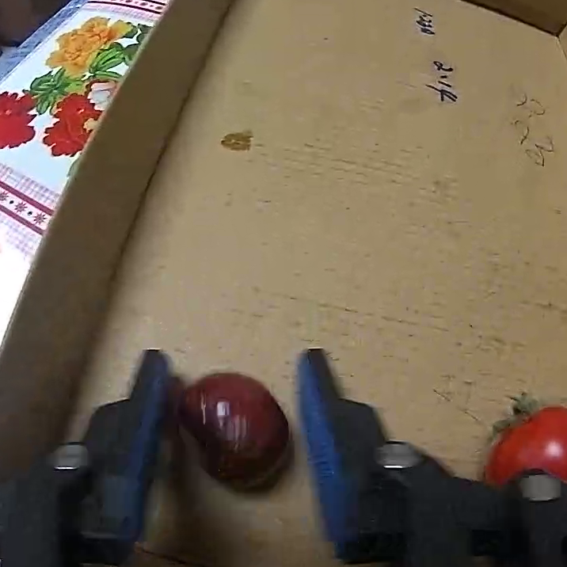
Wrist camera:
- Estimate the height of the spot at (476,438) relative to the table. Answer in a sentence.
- Relative to the table, the height of the spot at (476,438) is 0.000 m.
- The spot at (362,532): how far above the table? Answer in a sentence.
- Relative to the table, the height of the spot at (362,532) is 0.057 m.
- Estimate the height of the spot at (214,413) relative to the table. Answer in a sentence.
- The spot at (214,413) is 0.028 m above the table.
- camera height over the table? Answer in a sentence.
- The lens's height over the table is 0.136 m.
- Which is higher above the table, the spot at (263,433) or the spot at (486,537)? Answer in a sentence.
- Of the spot at (263,433) and the spot at (486,537), the spot at (486,537) is higher.
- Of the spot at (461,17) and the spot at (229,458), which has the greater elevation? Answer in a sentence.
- The one that's higher is the spot at (229,458).
